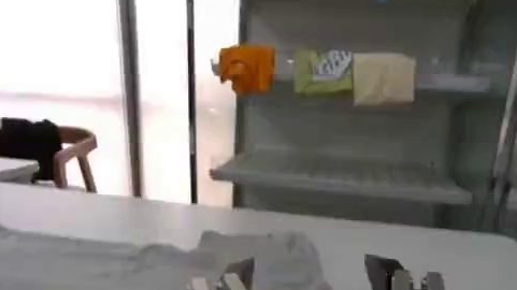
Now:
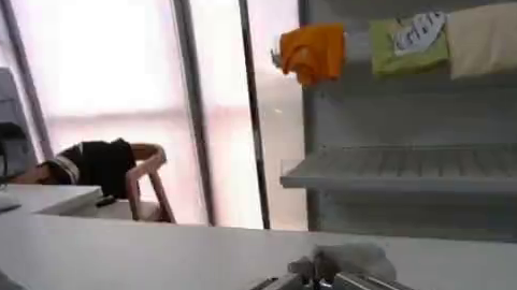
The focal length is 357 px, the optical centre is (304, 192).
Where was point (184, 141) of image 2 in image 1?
[117, 129]
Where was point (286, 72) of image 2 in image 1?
[223, 80]
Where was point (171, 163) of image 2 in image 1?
[101, 149]
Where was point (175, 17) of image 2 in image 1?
[119, 10]
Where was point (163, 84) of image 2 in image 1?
[100, 71]
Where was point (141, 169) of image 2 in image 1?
[70, 152]
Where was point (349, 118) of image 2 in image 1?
[276, 126]
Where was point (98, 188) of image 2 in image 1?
[35, 163]
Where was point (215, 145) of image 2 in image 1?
[148, 137]
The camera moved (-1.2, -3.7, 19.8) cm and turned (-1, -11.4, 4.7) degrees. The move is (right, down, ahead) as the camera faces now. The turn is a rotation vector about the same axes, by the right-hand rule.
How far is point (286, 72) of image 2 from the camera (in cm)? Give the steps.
Same point in image 1: (223, 80)
Lens distortion: small
With the camera's turn undone = (223, 80) rotated by (1, 11.4, -4.7) degrees = (286, 80)
Shift in y = 80 − 72 = 8 px, too small to triangulate
Estimated depth ≈ 102.6 cm
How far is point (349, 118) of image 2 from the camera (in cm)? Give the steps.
Same point in image 1: (276, 126)
Lens distortion: small
With the camera's turn undone = (276, 126) rotated by (1, 11.4, -4.7) degrees = (342, 119)
Shift in x = 342 − 349 = -7 px, too small to triangulate
Estimated depth ≈ 136.9 cm
